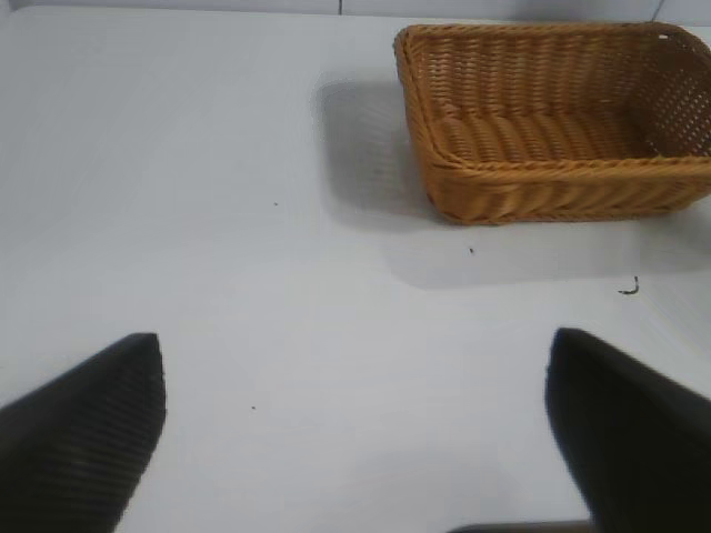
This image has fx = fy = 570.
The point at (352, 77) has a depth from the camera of 55.1 centimetres.
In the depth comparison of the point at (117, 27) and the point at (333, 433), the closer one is the point at (333, 433).
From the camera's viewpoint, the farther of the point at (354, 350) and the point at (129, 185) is the point at (129, 185).
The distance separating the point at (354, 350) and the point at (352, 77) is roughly 29.3 centimetres.
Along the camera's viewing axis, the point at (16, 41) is 53.8 centimetres out.
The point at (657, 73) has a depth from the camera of 50.0 centimetres.
